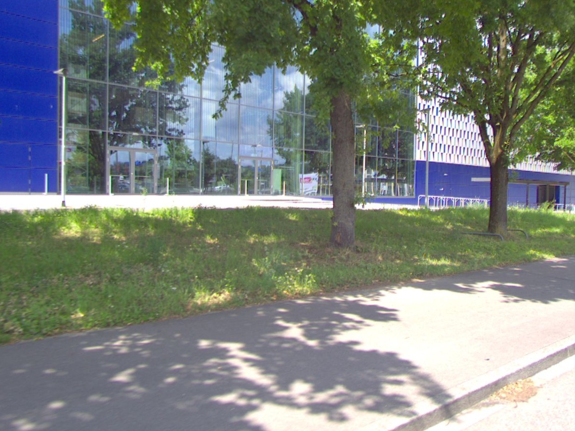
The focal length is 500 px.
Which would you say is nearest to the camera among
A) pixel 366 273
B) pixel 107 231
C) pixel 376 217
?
pixel 366 273

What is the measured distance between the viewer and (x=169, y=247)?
30.9 feet

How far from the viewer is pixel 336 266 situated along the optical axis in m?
9.17

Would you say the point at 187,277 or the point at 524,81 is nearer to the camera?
the point at 187,277

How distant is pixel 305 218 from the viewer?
1534 centimetres

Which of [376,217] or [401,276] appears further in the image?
[376,217]

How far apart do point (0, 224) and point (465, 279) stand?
8851mm

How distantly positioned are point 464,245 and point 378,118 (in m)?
4.56

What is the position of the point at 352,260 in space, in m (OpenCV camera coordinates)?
(1.30, 0.87, 10.07)

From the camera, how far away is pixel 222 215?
1399cm

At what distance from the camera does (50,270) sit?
22.8 ft

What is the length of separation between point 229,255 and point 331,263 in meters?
2.06

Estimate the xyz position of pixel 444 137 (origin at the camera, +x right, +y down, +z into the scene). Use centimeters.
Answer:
(1391, -666, 4473)

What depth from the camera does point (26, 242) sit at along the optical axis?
28.9ft

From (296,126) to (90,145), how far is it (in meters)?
18.3

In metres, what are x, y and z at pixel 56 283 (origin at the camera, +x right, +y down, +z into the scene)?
(-2.91, 0.83, 6.31)

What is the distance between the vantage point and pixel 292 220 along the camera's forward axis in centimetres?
1441

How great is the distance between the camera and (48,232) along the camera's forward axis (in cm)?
896

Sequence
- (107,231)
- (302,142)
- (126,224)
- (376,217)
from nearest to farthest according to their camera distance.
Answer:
1. (107,231)
2. (126,224)
3. (376,217)
4. (302,142)

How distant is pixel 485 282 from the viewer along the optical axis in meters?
8.51

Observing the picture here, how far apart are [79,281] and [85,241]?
314 cm

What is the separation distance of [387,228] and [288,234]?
3.38m

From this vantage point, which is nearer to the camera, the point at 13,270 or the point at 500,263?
the point at 13,270
